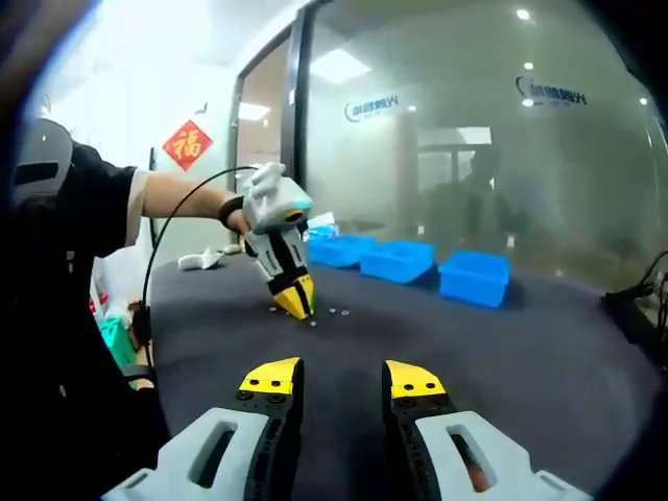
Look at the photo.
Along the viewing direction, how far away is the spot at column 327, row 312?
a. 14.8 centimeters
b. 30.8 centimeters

b. 30.8 centimeters

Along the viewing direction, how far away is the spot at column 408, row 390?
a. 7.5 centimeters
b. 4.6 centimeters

a. 7.5 centimeters

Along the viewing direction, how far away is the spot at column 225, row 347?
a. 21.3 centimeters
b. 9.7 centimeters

a. 21.3 centimeters

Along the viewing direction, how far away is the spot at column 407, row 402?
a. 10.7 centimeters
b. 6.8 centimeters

b. 6.8 centimeters

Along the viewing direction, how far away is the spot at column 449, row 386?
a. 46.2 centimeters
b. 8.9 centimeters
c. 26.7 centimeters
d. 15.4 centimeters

d. 15.4 centimeters

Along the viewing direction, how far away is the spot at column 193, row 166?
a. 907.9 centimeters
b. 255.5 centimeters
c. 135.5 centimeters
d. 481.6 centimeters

c. 135.5 centimeters

